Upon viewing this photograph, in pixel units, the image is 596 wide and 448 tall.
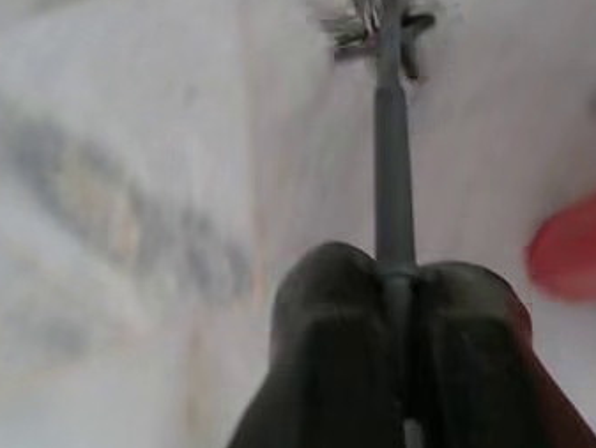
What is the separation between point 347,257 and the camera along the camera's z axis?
9.5cm

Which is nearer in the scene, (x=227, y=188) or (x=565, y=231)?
(x=565, y=231)

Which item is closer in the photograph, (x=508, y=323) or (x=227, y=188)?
(x=508, y=323)

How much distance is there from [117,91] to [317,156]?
203 millimetres

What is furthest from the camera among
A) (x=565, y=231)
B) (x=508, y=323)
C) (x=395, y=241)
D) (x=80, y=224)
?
(x=80, y=224)

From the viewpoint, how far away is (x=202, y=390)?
25.63 inches

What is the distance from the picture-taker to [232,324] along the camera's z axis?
25.98 inches

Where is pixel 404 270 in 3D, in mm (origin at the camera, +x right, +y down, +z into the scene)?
(14, 6, 95)

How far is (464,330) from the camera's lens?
7.1 centimetres

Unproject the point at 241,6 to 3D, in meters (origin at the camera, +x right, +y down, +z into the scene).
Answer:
(-0.055, -0.214, 0.711)

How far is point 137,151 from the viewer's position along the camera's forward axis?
2.260 ft

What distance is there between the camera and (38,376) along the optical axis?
65.7 cm

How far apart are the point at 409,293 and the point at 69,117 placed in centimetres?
65.6

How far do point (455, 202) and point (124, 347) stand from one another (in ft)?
1.106

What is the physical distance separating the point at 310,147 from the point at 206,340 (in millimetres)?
206

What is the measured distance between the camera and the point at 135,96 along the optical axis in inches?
27.47

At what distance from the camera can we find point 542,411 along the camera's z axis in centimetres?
6.2

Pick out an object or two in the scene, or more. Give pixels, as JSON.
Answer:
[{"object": "thin metal hook", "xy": [372, 16]}]
